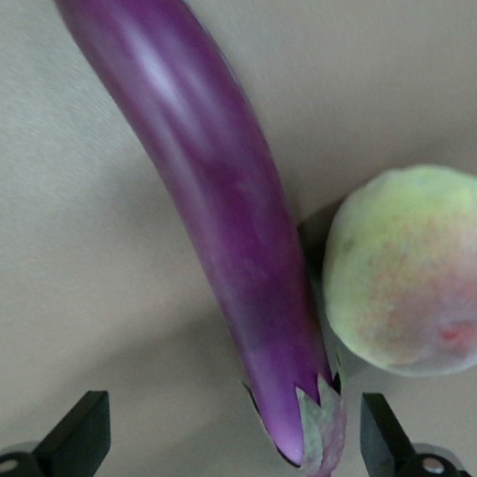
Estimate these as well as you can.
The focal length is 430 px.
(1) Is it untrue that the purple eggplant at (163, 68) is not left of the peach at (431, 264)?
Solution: Yes.
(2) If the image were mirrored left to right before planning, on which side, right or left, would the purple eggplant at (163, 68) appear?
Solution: Right.
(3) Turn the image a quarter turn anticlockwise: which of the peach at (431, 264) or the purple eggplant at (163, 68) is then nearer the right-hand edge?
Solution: The peach.
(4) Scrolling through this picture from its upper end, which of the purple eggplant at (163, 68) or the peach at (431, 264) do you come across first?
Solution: The purple eggplant.
